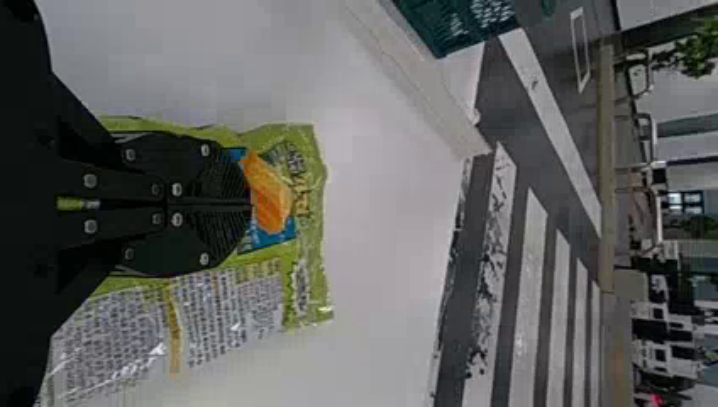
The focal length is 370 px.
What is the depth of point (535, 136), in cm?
346.7
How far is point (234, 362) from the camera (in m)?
0.279
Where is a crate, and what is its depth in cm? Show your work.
Pixel: (452, 22)
Edge pixels: (414, 28), (515, 28)
Size in pixels = 515 - 414 = 101 px
Actual size ≈ 13.1 cm
Depth = focal length * actual size / size in pixels = 370 * 13.1 / 101 = 48.0 cm
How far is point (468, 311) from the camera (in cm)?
220.7
